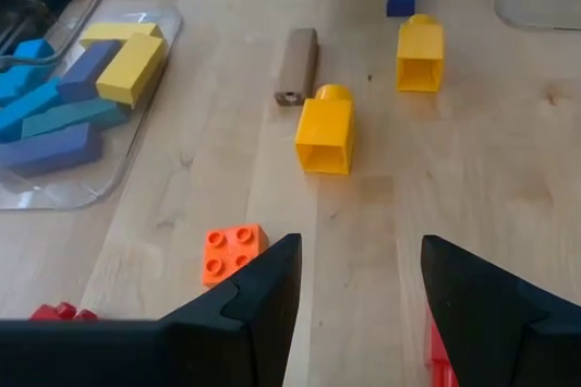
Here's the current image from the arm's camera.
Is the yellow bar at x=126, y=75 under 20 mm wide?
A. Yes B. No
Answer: B
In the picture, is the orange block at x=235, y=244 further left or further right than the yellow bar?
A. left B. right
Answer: B
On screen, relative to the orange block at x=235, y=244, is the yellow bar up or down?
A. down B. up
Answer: B
